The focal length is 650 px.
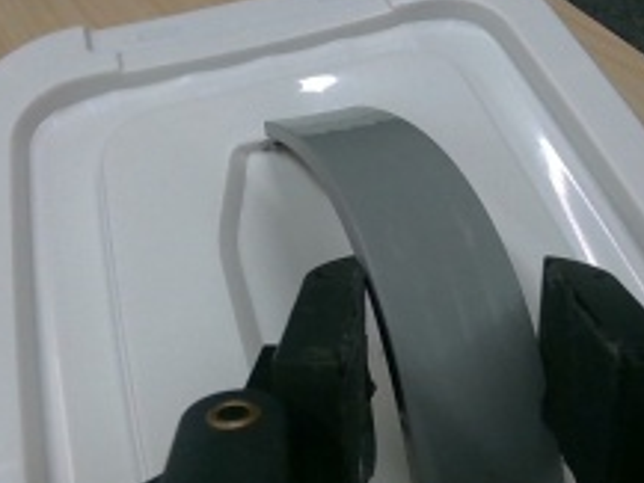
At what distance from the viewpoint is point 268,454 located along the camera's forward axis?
6.3 cm

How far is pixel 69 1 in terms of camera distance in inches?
16.05

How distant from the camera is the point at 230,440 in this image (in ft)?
0.215

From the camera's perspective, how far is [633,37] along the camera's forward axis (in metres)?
1.266

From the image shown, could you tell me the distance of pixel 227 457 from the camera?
0.063 meters

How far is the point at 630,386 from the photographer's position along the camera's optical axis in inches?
2.73

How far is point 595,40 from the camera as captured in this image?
1.207 feet

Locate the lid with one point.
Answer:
(140, 208)

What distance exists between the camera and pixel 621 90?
0.346 metres

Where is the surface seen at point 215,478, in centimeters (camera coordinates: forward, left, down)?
(6.0, 1.0, 2.2)
